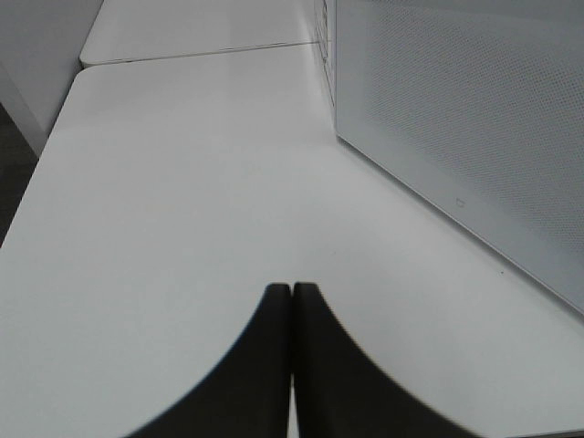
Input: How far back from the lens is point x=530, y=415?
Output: 31.8 cm.
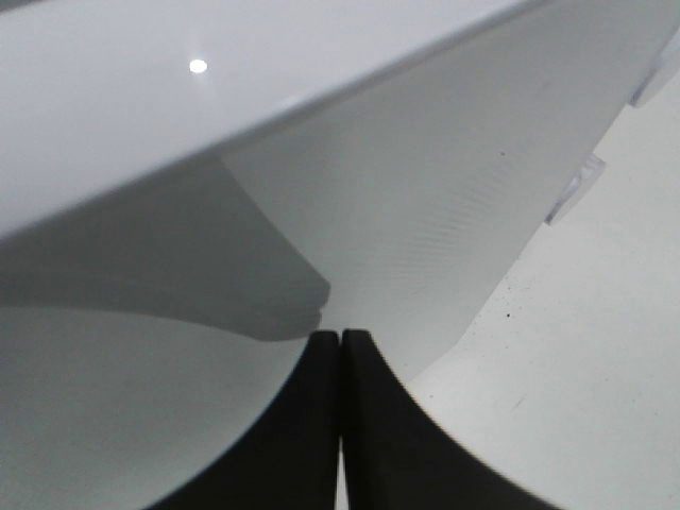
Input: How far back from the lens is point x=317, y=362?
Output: 9.9 cm.
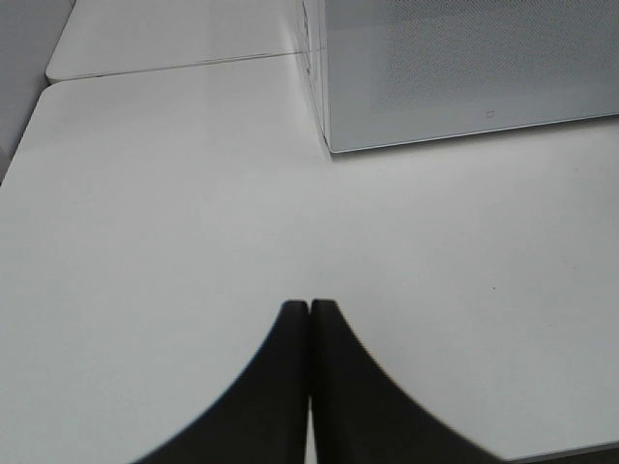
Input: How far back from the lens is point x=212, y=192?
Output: 52.3 cm.
